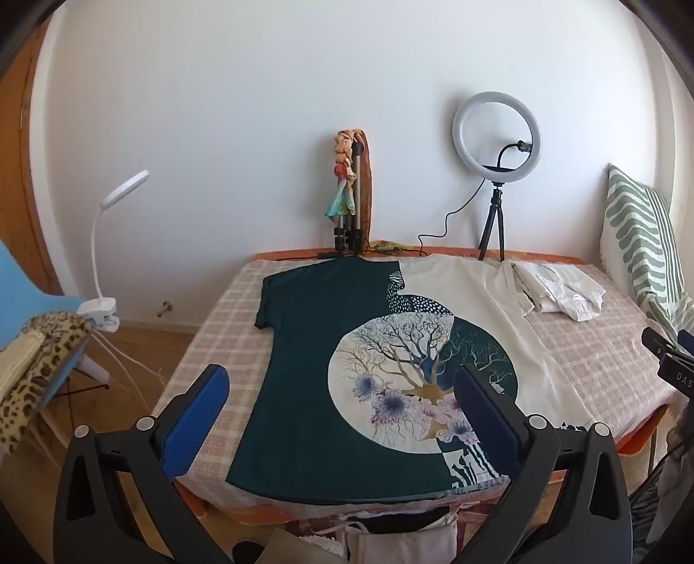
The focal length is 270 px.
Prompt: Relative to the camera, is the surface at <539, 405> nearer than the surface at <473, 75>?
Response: Yes

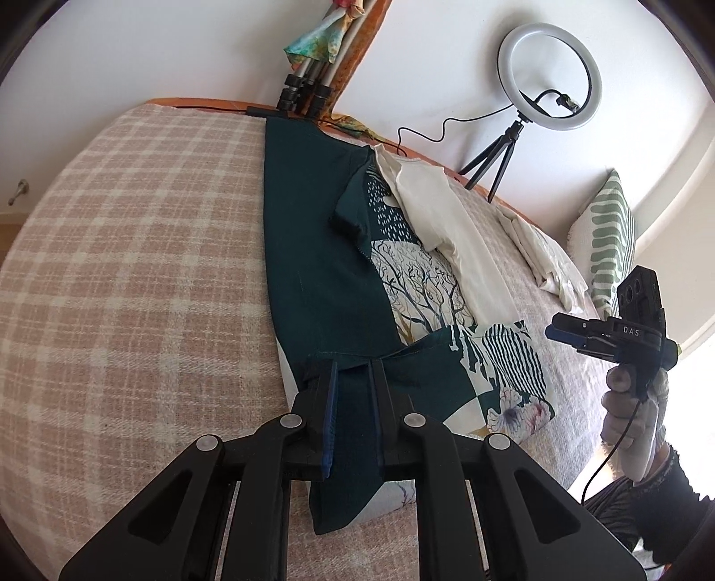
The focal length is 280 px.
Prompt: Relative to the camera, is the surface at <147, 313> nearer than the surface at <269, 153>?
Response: Yes

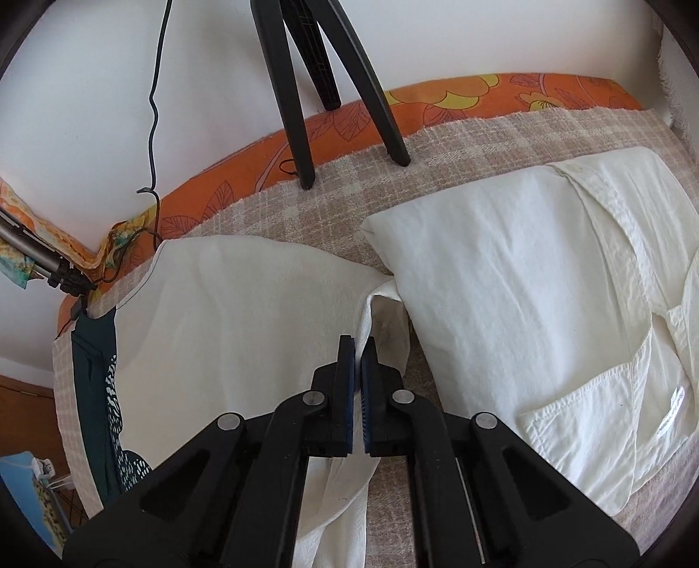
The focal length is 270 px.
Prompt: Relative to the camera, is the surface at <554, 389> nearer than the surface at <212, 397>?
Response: Yes

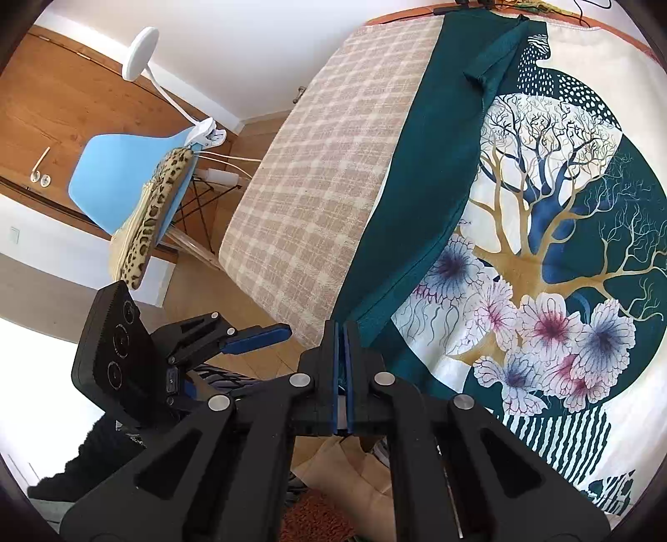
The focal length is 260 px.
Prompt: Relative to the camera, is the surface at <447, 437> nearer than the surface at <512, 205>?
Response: Yes

